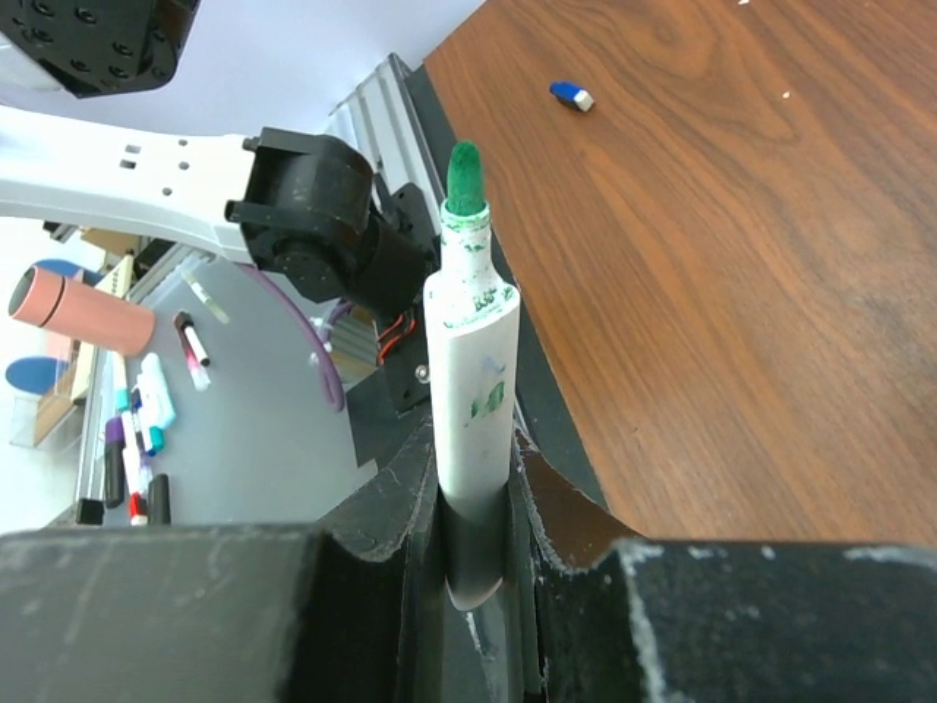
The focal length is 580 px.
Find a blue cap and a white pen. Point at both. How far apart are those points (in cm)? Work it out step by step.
Blue cap: pixel (571, 95), depth: about 41.1 cm
White pen: pixel (472, 374), depth: about 8.1 cm
Difference in the image plane: about 20.3 cm
Depth difference = 41.1 - 8.1 = 33.0 cm
Straight-line distance = sqrt(difference in the image plane^2 + depth difference^2) = sqrt(20.3^2 + 33.0^2) = 38.7 cm
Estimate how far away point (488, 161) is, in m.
0.460
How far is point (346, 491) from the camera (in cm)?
42.1
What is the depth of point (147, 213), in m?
0.330
